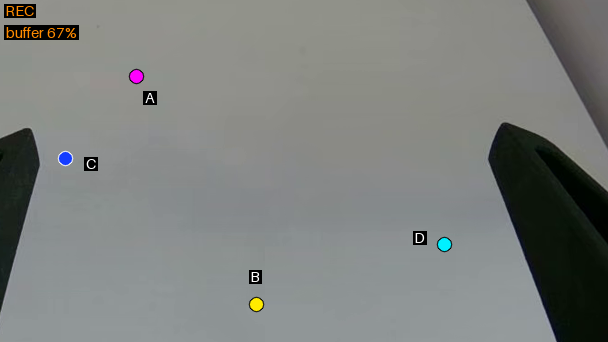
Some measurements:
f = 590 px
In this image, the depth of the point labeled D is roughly 14.3 inches.
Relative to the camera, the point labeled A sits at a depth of 17.1 inches.
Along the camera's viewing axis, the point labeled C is 14.4 inches out.
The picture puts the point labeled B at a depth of 12.4 inches.
